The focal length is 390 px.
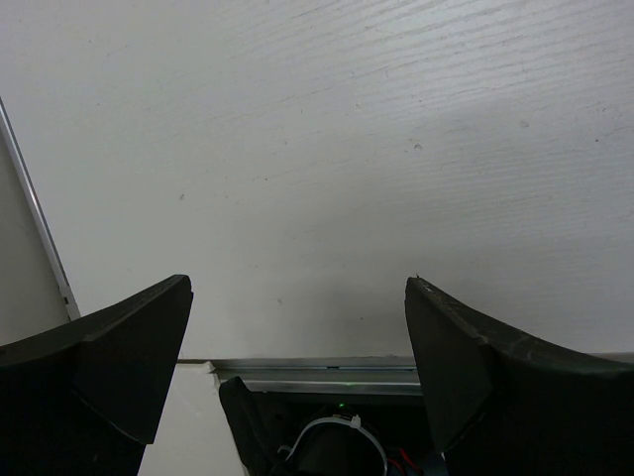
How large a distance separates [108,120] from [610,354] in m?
0.365

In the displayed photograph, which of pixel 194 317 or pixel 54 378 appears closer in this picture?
pixel 54 378

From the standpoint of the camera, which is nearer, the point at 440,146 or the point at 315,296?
the point at 440,146

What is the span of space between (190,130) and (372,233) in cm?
14.4

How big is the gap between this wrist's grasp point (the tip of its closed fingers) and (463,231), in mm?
123

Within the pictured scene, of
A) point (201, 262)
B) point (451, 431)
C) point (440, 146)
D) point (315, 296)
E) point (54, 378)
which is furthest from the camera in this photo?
point (201, 262)

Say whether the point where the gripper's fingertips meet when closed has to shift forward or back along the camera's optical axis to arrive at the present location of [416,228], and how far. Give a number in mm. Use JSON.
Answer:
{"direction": "forward", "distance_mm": 84}

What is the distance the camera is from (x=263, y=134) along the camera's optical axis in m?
0.251

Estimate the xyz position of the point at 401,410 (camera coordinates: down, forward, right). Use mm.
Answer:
(115, 265, 63)

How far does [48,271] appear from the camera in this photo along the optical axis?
417 mm

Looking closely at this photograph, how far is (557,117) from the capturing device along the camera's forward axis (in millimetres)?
194

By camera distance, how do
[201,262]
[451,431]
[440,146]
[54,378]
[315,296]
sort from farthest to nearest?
[201,262] → [315,296] → [440,146] → [451,431] → [54,378]

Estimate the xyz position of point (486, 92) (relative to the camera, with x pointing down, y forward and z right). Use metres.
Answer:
(-0.078, 0.201, 0.093)

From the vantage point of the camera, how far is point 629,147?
7.35 inches

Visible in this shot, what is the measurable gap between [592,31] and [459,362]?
0.181 m

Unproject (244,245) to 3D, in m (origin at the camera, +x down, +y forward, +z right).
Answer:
(0.003, 0.280, -0.047)

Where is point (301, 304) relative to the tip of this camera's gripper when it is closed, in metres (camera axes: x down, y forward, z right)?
(0.028, 0.127, 0.000)

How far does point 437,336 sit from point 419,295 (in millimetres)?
20

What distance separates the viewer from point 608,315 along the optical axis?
21.0 cm

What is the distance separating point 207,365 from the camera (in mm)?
318

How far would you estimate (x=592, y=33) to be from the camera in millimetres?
180

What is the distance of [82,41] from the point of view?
281 millimetres

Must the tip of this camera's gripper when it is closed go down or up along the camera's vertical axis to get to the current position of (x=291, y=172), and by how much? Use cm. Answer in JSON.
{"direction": "up", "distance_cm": 6.2}

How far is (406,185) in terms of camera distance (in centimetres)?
22.9

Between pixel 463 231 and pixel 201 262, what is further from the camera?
pixel 201 262

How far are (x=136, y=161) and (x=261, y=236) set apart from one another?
0.115 metres

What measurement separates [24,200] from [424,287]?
0.424 metres
